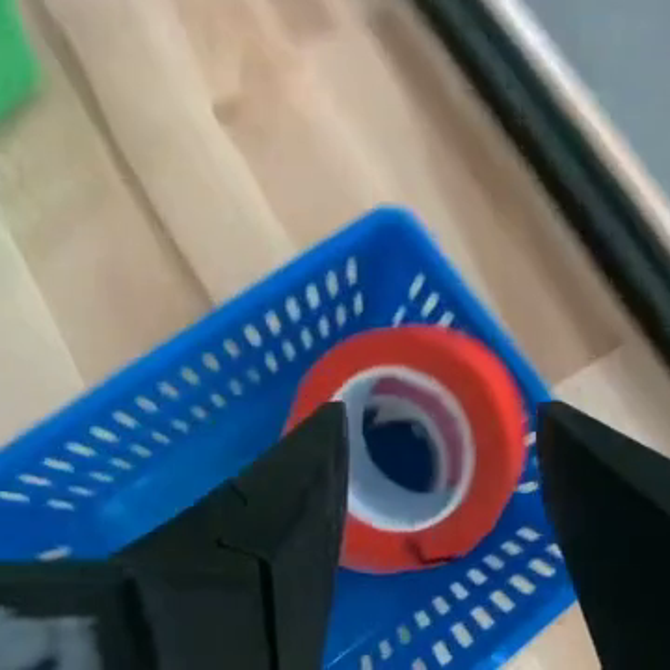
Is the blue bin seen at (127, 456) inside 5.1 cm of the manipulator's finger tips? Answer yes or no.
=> no
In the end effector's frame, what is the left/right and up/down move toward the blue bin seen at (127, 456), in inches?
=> 3.8 in to the left, 1.8 in down
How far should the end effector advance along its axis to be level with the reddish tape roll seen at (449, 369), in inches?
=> 1.8 in
